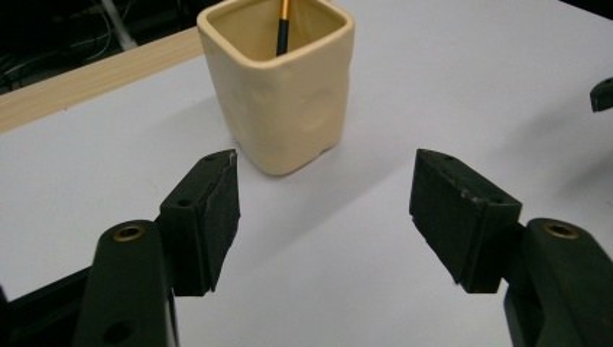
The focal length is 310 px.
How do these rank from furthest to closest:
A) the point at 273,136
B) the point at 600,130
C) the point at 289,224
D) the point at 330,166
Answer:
the point at 600,130
the point at 330,166
the point at 289,224
the point at 273,136

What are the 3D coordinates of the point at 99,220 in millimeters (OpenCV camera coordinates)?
(-159, 37, 239)

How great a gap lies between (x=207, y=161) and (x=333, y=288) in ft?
0.472

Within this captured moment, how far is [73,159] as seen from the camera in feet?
0.911

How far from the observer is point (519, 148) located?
275 mm

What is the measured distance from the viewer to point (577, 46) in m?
0.363

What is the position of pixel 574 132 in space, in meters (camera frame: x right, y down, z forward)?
(0.248, -0.037, 0.286)

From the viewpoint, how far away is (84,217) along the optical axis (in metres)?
0.241

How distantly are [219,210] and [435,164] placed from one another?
0.065 m

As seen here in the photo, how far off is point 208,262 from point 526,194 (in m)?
0.263

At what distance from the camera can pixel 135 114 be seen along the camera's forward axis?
1.014ft

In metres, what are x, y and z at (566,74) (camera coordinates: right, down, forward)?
(0.281, -0.106, 0.334)

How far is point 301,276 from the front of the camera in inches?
8.30

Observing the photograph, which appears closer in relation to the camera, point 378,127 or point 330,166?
point 330,166

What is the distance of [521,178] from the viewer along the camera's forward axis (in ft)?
0.839

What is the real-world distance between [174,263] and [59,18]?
2121 millimetres

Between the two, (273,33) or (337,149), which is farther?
(337,149)

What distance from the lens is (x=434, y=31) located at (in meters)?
0.388

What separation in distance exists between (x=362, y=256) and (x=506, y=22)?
1.239 ft

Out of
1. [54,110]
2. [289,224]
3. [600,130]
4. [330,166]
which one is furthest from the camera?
[54,110]

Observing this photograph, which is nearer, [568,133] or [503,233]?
[503,233]

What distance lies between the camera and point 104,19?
1.658m

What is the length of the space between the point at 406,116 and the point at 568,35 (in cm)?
26.2
